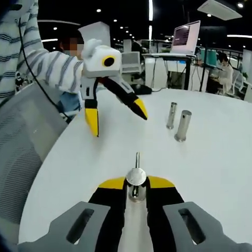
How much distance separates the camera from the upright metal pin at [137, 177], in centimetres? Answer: 10.0
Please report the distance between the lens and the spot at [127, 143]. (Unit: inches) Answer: 8.8
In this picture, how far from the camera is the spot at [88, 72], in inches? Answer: 7.7
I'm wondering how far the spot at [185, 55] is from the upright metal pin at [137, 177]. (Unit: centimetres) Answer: 60.9
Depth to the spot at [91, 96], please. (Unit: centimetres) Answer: 19.6
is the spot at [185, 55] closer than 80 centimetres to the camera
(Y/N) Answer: Y
